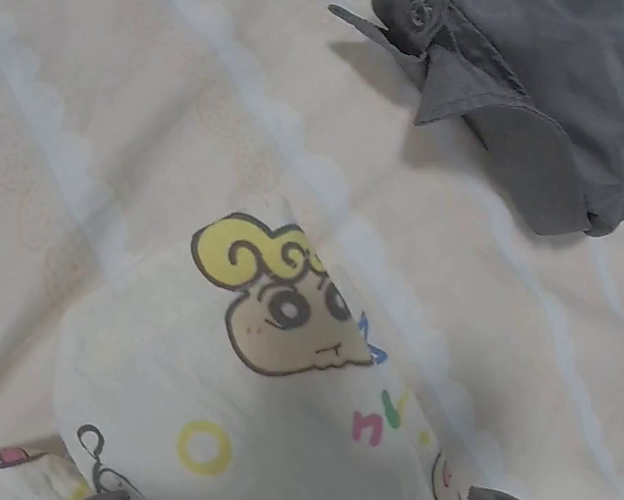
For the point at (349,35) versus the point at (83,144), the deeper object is the point at (349,35).
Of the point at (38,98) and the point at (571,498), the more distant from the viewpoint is the point at (571,498).
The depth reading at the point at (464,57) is 5 in.
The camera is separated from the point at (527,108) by 4 in.
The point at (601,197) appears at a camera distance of 5 in.
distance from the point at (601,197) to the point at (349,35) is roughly 5 in
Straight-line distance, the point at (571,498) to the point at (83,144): 11 in.
